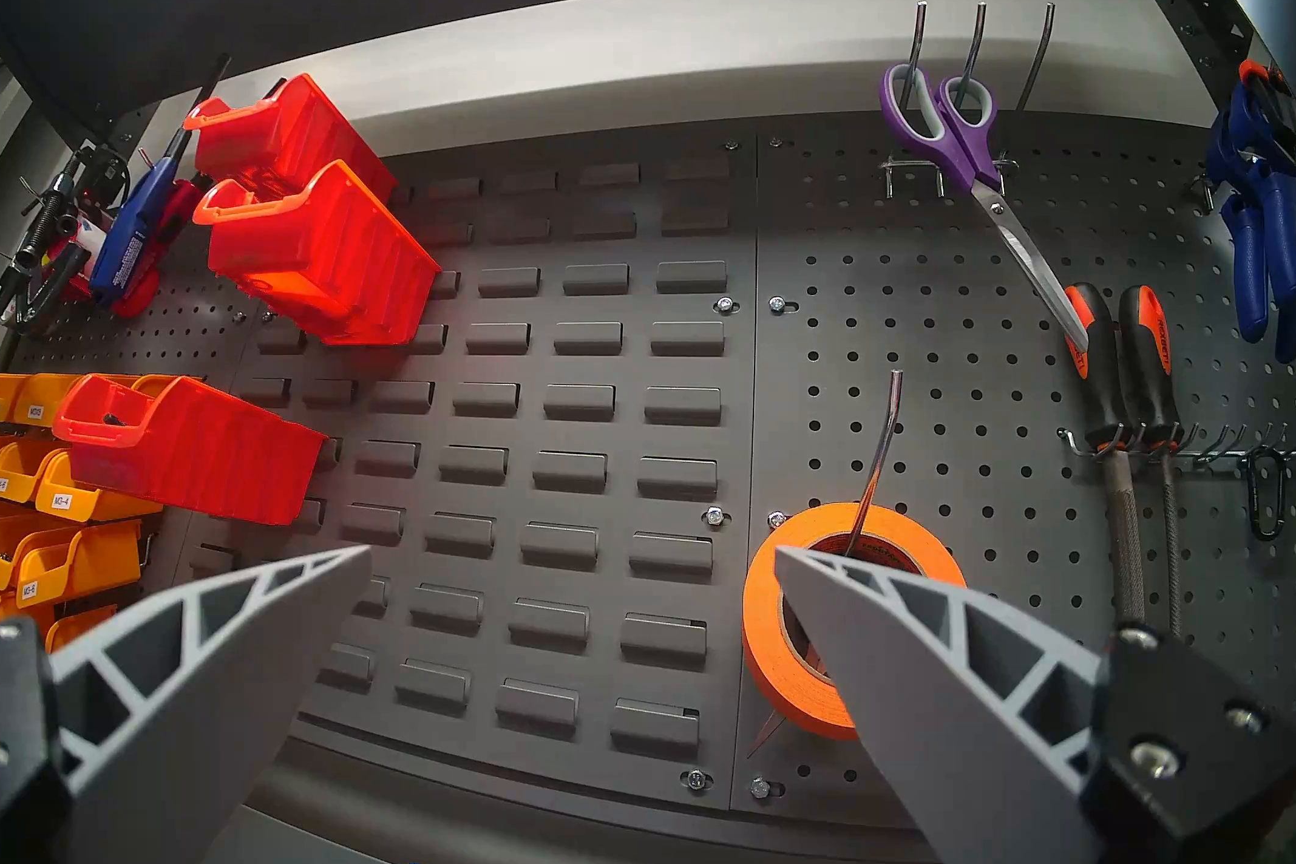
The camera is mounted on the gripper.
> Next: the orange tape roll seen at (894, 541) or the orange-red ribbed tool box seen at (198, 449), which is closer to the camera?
the orange tape roll
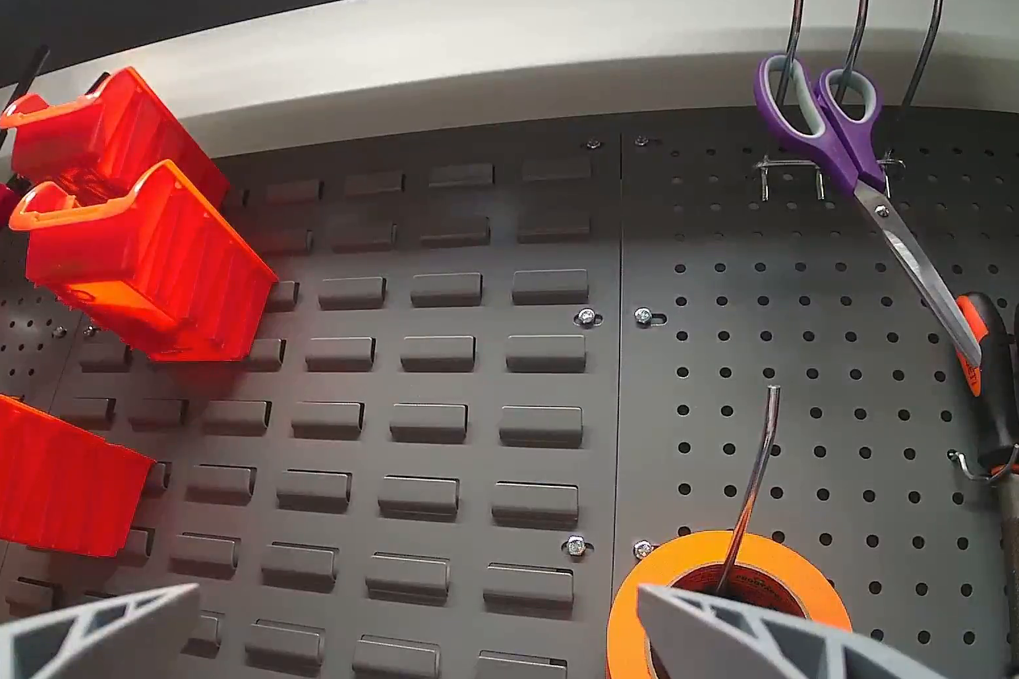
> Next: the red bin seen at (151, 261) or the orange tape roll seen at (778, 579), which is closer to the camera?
the orange tape roll
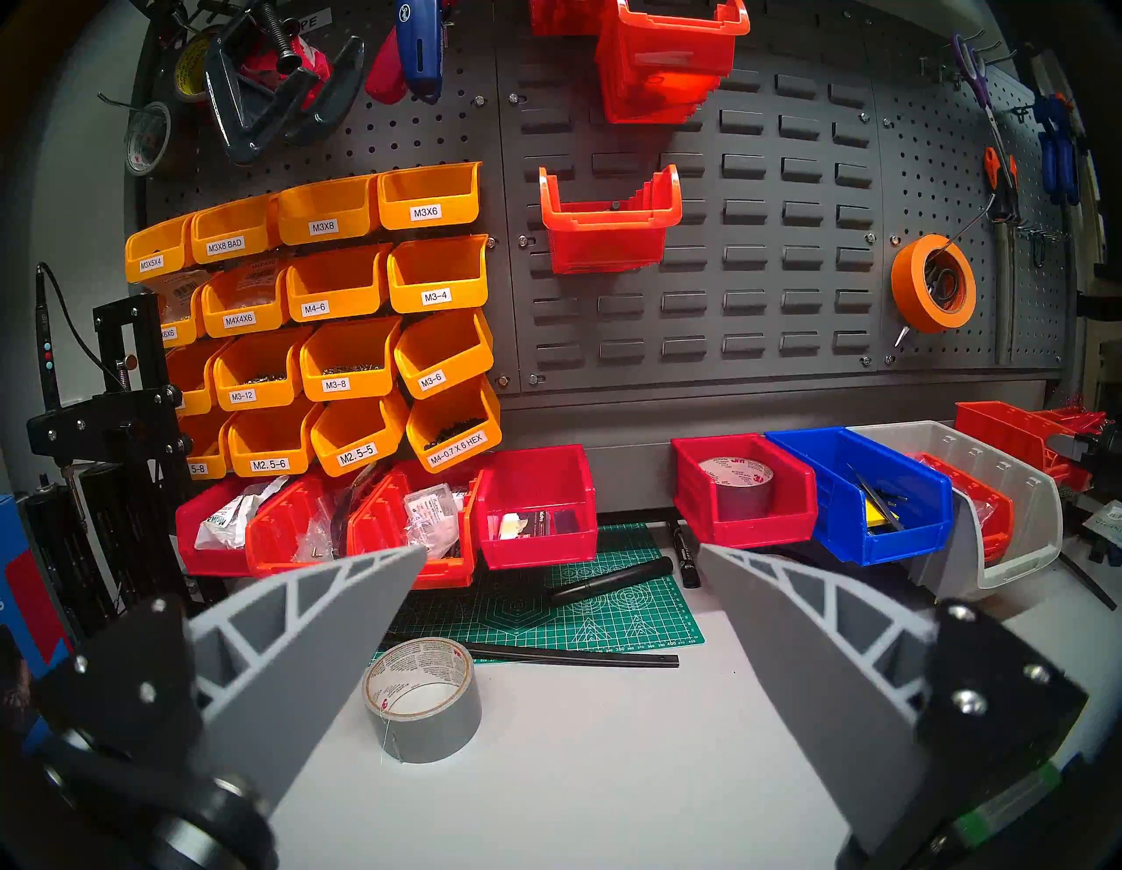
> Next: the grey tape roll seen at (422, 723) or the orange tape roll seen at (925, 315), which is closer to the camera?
the grey tape roll
